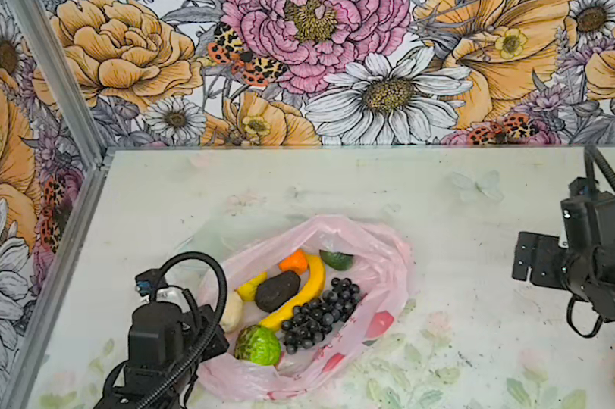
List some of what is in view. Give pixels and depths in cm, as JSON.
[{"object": "dark green fake fruit", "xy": [341, 260], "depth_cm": 101.1}, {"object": "pink plastic bag", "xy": [387, 275], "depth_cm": 95.7}, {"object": "dark fake grape bunch", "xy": [308, 324], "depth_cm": 93.0}, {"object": "yellow fake banana", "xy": [318, 270], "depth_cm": 101.8}, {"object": "dark brown fake fruit", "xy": [274, 290], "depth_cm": 96.5}]
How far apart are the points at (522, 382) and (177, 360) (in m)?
0.542
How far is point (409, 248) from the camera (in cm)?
98.3
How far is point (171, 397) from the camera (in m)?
0.668
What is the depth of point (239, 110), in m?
1.202
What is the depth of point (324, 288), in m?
1.018
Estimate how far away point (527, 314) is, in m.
0.996
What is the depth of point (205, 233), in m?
1.107
